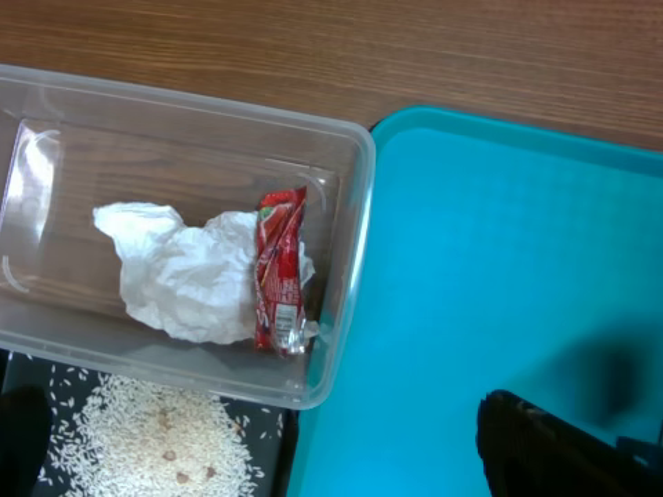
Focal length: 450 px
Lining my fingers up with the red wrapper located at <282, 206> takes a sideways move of 1.2 centimeters right.
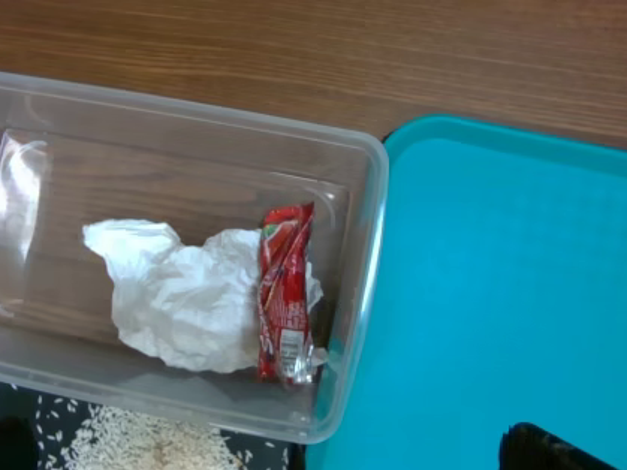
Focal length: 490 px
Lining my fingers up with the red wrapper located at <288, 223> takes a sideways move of 1.2 centimeters right.
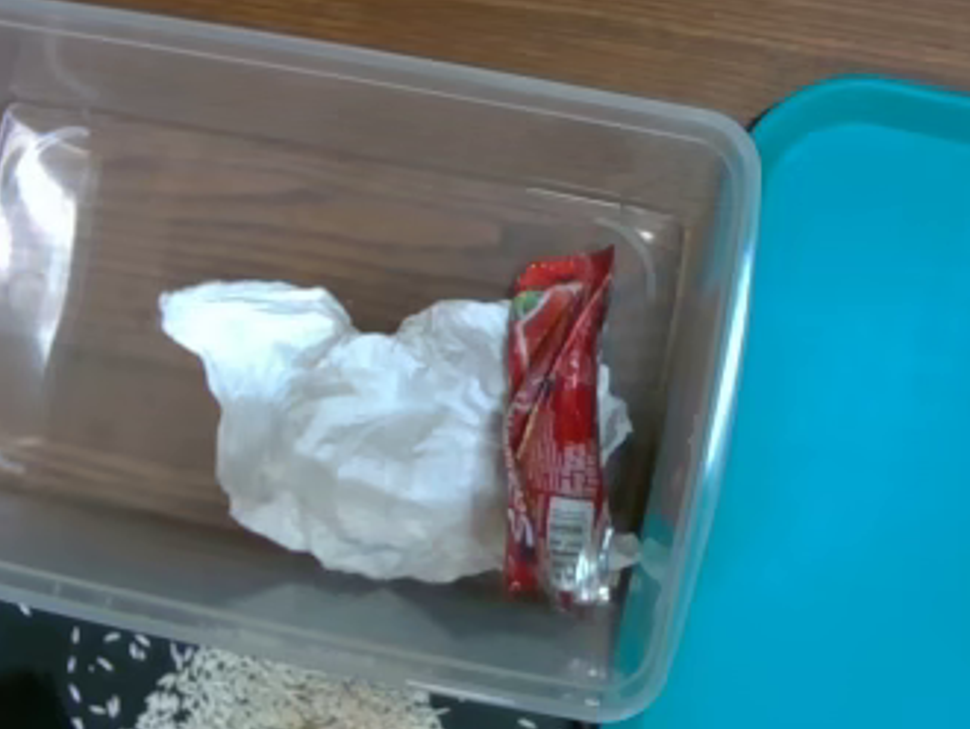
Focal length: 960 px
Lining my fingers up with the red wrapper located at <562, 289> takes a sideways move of 1.2 centimeters right.
